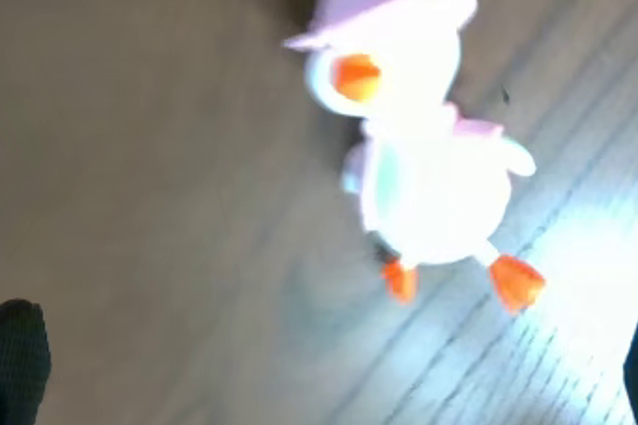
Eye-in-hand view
Relative to my fingers, the white duck toy near [418, 156] is on my right.
